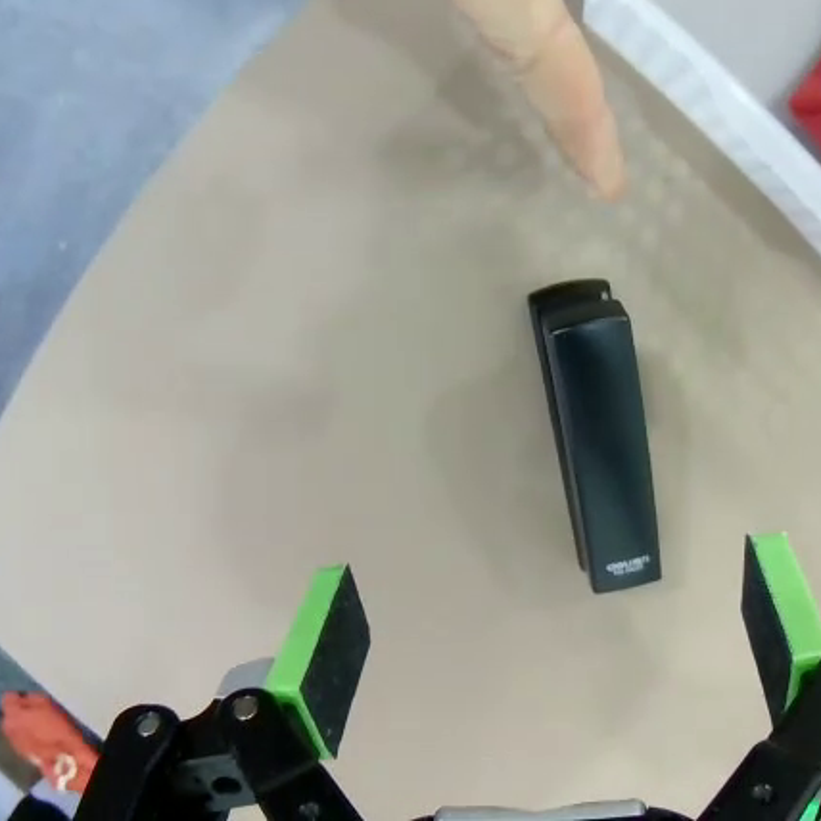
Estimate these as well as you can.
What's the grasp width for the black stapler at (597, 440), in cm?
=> Looks like 3.1 cm.
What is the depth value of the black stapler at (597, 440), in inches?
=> It's about 9.1 in away.
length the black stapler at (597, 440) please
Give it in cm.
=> 11.9 cm or so.
